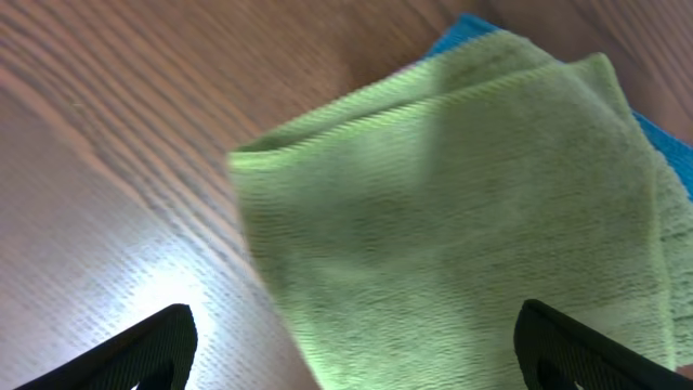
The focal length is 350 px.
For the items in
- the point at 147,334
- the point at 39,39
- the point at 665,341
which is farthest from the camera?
the point at 39,39

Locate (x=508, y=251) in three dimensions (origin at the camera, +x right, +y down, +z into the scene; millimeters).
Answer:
(69, 24, 152)

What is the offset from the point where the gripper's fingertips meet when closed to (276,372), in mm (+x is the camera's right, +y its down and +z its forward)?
(-44, 77, 125)

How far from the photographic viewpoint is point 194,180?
0.21m

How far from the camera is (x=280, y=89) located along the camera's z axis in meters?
0.21

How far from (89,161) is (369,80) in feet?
0.56

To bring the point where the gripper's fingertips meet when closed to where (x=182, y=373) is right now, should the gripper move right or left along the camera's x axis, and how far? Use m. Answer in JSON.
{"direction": "left", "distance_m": 0.043}

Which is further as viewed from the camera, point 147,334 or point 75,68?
point 75,68

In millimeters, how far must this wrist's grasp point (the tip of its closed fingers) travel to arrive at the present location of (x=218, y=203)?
140

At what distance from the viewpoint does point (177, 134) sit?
204 mm

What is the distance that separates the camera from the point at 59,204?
0.651 feet

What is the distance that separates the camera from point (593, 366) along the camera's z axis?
6.0 cm

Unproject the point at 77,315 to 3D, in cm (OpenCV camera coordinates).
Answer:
(-15.9, 7.0, 20.3)

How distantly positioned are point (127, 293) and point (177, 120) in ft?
0.35

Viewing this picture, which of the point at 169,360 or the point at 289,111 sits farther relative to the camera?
the point at 289,111

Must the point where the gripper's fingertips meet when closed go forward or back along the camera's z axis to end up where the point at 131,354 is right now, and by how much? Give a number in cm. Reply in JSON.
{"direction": "back", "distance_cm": 2.3}

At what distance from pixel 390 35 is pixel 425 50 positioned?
0.02 meters

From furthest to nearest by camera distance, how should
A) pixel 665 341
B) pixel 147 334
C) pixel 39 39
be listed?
pixel 39 39
pixel 665 341
pixel 147 334

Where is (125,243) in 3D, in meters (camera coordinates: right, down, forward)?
(-0.131, 0.028, 0.204)

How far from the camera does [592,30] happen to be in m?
0.23

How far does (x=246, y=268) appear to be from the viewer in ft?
0.70

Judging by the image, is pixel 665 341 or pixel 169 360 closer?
pixel 169 360

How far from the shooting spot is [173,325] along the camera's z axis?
8.7cm

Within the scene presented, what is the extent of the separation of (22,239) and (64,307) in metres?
0.04

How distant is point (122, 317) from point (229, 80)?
0.504ft

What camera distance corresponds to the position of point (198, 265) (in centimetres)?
21.0

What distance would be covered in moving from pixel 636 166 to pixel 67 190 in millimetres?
286
